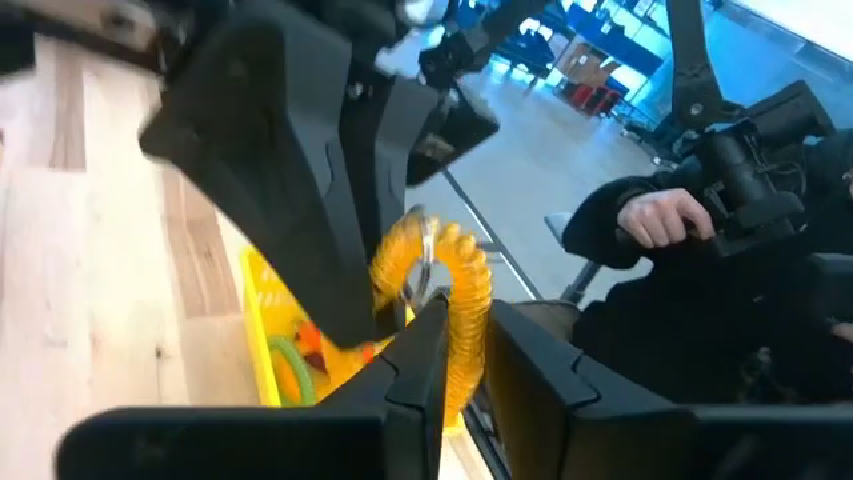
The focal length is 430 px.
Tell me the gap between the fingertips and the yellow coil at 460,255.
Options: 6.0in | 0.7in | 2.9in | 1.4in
0.7in
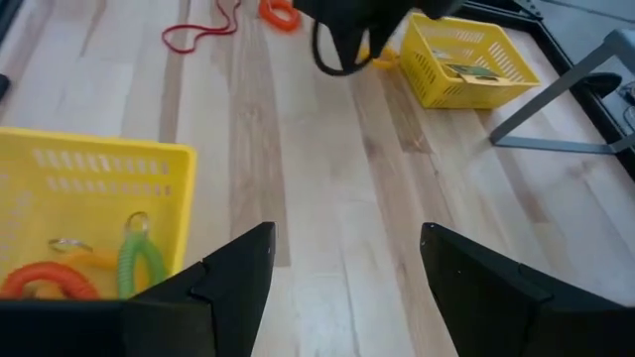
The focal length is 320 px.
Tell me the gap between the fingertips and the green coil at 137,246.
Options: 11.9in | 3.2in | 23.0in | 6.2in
6.2in
